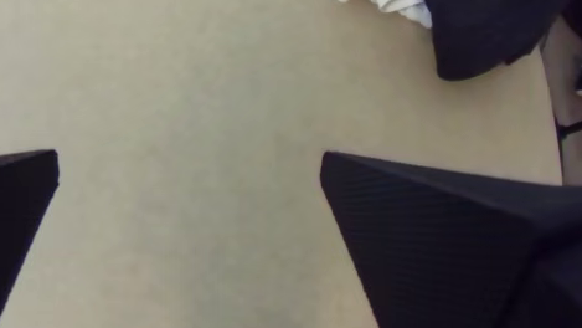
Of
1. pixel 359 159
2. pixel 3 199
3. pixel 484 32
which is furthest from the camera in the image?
pixel 484 32

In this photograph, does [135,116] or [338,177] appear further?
[135,116]

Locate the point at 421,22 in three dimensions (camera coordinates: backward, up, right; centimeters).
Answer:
(-29.9, 9.9, 10.1)

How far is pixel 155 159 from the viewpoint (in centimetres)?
27.1

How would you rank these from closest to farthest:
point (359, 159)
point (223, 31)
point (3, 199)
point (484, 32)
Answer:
point (3, 199), point (359, 159), point (484, 32), point (223, 31)

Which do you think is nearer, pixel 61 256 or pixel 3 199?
pixel 3 199

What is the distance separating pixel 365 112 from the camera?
289mm

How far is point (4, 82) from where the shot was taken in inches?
10.28

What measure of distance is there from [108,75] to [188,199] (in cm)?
10.3

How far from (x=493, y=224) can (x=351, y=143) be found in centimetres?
22.8

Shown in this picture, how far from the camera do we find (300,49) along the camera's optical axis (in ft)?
0.94

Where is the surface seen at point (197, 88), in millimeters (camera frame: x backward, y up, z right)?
(-278, 50, -62)

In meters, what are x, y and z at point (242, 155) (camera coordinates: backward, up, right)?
(-0.277, 0.005, -0.031)

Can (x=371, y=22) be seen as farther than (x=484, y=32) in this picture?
Yes

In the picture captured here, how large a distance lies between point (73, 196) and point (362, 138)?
0.649 ft

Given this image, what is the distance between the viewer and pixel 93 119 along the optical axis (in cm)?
26.8

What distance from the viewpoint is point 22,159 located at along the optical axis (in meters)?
0.08

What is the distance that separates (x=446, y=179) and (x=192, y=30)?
24.7 centimetres

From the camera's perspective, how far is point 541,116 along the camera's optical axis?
0.999 ft

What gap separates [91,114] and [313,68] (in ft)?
0.51

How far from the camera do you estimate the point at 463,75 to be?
0.854ft

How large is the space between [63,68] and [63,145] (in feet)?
0.19

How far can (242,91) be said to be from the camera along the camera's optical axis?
11.07 inches
